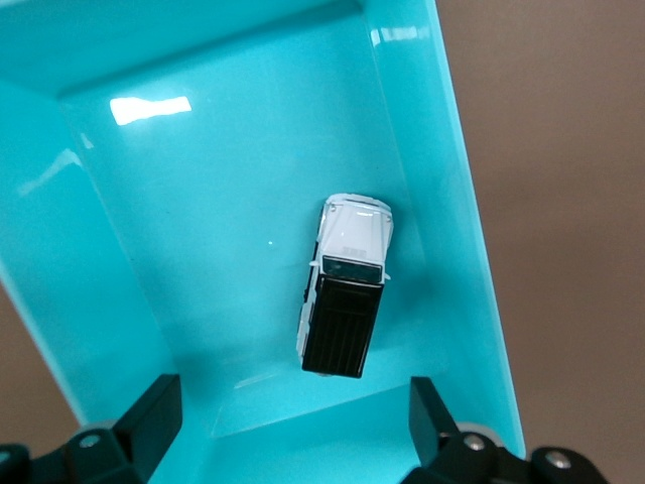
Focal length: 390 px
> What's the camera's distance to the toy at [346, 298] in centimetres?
Relative to the camera, the toy at [346, 298] sits at a depth of 26.0 cm.
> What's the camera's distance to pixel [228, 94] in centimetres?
Relative to the camera, pixel [228, 94] sits at a depth of 27.1 cm.
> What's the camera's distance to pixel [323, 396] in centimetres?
Relative to the camera, pixel [323, 396] sits at a depth of 33.2 cm.
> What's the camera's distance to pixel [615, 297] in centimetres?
Relative to the camera, pixel [615, 297] sits at a depth of 32.3 cm.
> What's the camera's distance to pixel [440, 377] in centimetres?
Relative to the camera, pixel [440, 377] sits at a depth of 32.4 cm.
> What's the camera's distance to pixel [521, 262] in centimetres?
Relative to the camera, pixel [521, 262] sits at a depth of 31.2 cm.
